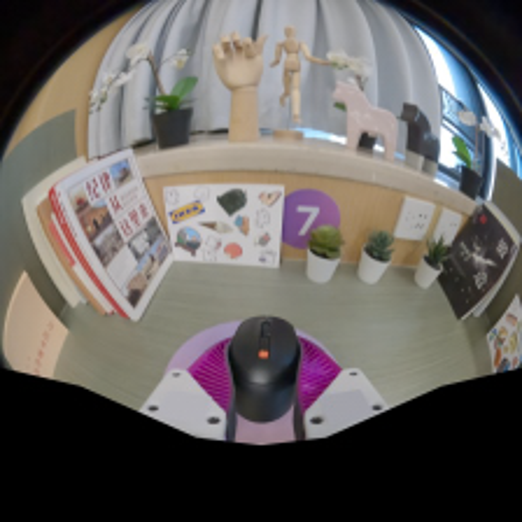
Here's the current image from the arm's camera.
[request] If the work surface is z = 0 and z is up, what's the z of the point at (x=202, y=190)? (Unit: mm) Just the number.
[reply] 140
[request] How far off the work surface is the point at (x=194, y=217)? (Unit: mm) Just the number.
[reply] 93
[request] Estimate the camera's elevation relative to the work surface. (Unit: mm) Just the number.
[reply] 257
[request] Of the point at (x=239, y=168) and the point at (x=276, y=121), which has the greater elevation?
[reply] point at (x=276, y=121)
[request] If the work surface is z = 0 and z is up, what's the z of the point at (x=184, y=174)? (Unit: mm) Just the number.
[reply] 170
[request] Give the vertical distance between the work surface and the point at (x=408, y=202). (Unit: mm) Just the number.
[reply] 155
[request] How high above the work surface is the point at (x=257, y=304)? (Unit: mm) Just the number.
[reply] 0
